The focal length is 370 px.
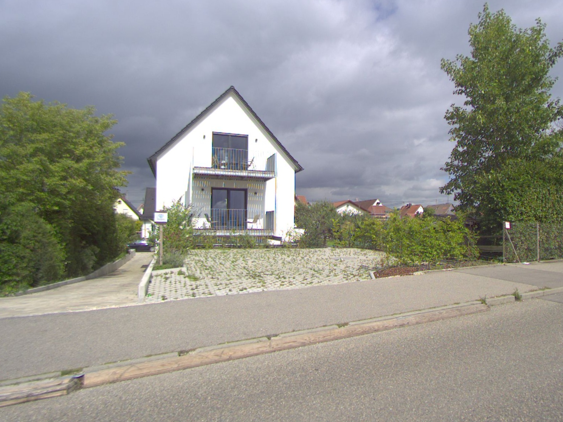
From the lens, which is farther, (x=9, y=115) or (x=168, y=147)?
(x=168, y=147)

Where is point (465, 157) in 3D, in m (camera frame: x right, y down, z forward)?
(8.35, -2.32, 16.34)

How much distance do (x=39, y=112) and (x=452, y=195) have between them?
16268 mm

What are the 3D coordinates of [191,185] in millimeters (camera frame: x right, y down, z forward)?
(-4756, -1281, 20223)

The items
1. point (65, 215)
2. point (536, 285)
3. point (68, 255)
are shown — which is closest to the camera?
point (536, 285)

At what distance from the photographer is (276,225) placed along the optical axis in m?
21.5

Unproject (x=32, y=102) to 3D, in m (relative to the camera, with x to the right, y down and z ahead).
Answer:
(-9.09, -3.81, 14.47)

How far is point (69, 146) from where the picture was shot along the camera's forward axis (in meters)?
16.6

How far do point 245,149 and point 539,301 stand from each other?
16857mm

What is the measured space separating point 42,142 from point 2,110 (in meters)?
1.88

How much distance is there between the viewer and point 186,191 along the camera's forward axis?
18127 millimetres

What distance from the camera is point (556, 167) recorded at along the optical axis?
488 inches

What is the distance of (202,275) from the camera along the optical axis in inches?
326

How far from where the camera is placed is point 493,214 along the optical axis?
11569 mm

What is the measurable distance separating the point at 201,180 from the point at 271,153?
4024mm

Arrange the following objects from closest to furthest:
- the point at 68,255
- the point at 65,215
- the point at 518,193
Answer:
the point at 518,193 < the point at 65,215 < the point at 68,255

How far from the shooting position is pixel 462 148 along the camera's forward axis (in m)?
15.1

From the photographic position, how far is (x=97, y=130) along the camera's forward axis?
1631 centimetres

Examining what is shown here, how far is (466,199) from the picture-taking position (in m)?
16.0

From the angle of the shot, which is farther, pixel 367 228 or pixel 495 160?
pixel 367 228

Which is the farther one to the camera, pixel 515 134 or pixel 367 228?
pixel 367 228

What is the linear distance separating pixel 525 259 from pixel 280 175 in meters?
13.4

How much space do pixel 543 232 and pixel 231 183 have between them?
14753mm
